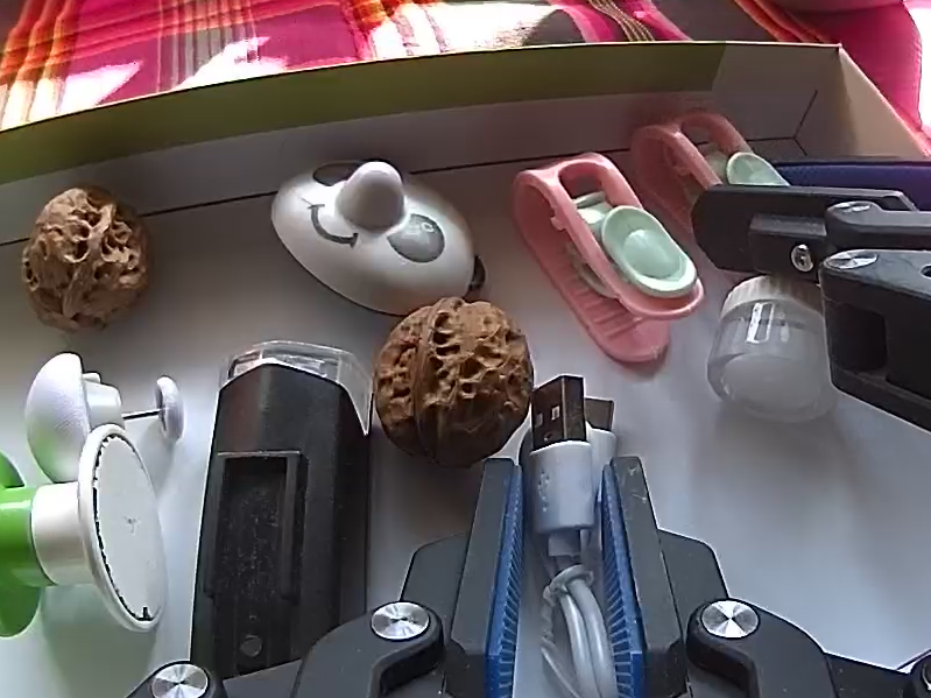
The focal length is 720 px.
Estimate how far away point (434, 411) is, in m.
0.12
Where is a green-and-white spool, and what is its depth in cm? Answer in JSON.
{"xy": [53, 536], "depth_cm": 8.5}
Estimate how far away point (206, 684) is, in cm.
6.5
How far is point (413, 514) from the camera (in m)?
0.12
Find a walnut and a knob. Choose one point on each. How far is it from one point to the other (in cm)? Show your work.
Walnut: at (453, 381), depth ~ 11.6 cm
Knob: at (372, 233), depth ~ 13.3 cm
Offset in the image plane ~ 3.2 cm
Depth offset = 13.3 - 11.6 = 1.7 cm
Total distance = sqrt(offset in the image plane**2 + depth offset**2) = sqrt(3.2**2 + 1.7**2) = 3.6 cm
